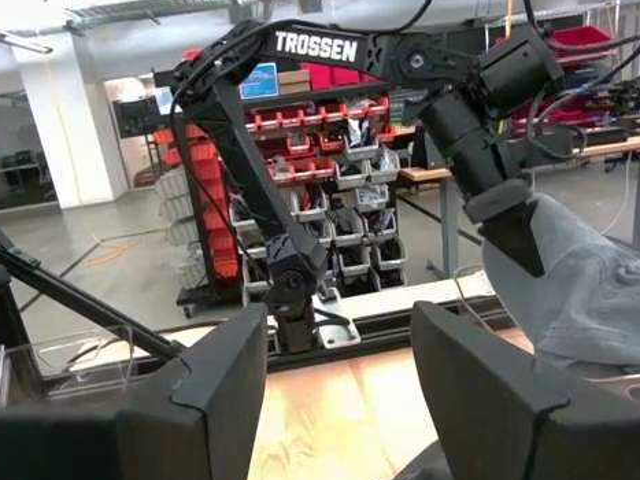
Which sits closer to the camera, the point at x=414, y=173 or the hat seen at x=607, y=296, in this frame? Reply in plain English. Comparing the point at x=414, y=173 with the hat seen at x=607, y=296, the nearer to the camera is the hat seen at x=607, y=296.
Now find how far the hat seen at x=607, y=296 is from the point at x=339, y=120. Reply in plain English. Taking depth into account, the point at x=339, y=120 and the hat seen at x=607, y=296 are 1.89 meters apart.
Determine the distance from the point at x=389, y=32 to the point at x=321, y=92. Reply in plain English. In the real scene, the point at x=389, y=32 and the point at x=321, y=92 are separated by 1.70 meters, point to point.
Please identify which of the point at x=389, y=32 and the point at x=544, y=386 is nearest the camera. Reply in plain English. Of the point at x=389, y=32 and the point at x=544, y=386, the lower depth value goes to the point at x=544, y=386.
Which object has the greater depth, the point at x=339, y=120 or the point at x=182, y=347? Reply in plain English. Of the point at x=339, y=120 and the point at x=182, y=347, the more remote from the camera is the point at x=339, y=120.
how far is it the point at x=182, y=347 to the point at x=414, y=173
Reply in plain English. Straight-line distance, the point at x=182, y=347 to the point at x=414, y=173: 1.84 meters.
